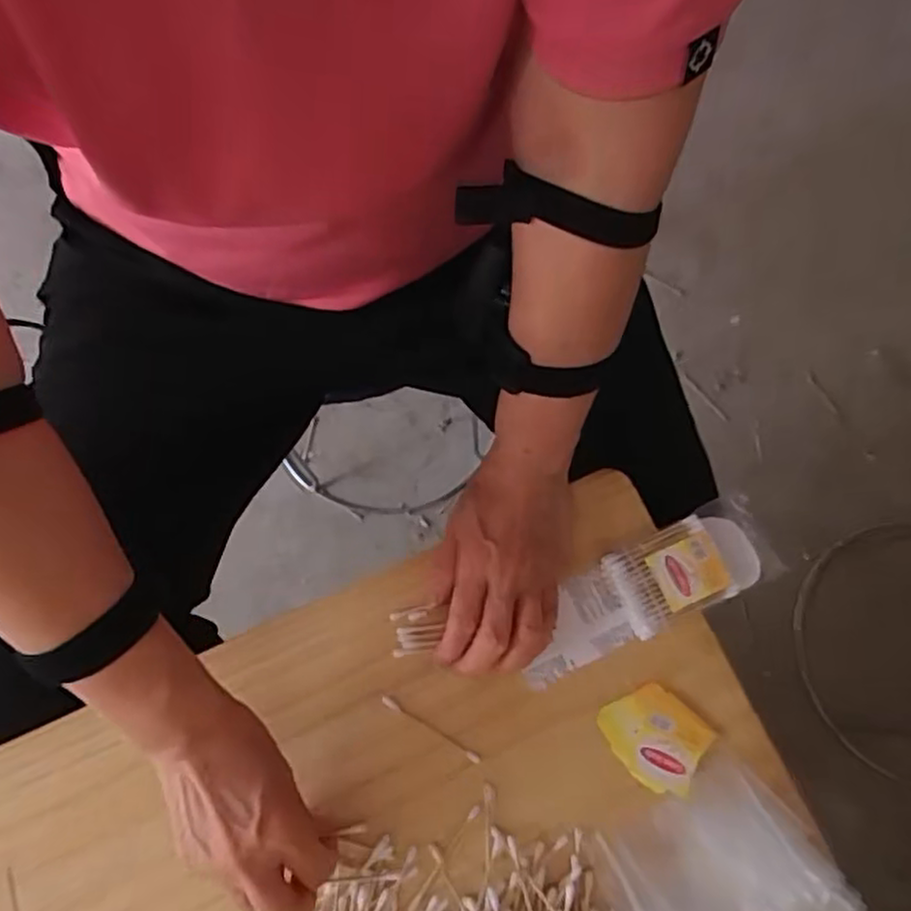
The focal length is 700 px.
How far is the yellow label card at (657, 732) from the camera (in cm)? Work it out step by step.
Endpoints: (602, 707), (686, 791)
Physical size ≈ 7.5 cm
Apparent size = √((686 − 602)² + (791 − 707)²) = 119 px
Depth = focal length × physical size / apparent size = 700 × 7.5 / 119 = 44.1 cm
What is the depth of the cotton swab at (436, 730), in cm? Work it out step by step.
Endpoints: (381, 697), (481, 762)
Physical size ≈ 7.6 cm
Apparent size = √((481 − 381)² + (762 − 697)²) = 119 px
Depth = focal length × physical size / apparent size = 700 × 7.6 / 119 = 44.7 cm
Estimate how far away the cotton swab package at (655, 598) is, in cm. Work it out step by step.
Endpoints: (524, 670), (761, 560)
Physical size ≈ 17.1 cm
Apparent size = √((761 − 524)² + (670 − 560)²) = 261 px
Depth = focal length × physical size / apparent size = 700 × 17.1 / 261 = 45.9 cm
